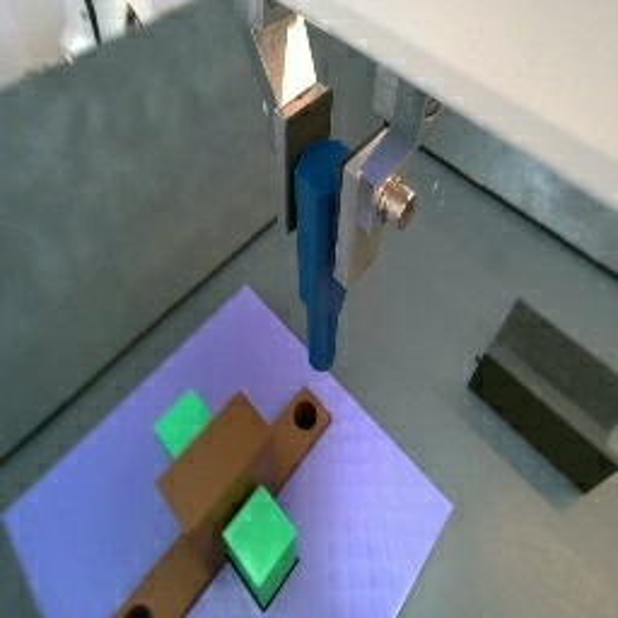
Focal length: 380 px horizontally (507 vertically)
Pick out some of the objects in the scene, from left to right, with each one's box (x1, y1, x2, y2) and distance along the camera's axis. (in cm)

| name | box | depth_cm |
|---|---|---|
| purple square sheet | [2, 287, 451, 618] | 26.1 |
| brown wooden block | [116, 536, 220, 618] | 24.1 |
| green block | [154, 391, 212, 459] | 24.4 |
| brown wooden block | [157, 393, 275, 560] | 20.8 |
| green block | [222, 488, 297, 608] | 21.1 |
| brown wooden block | [273, 389, 331, 492] | 31.5 |
| black block | [468, 302, 618, 492] | 38.5 |

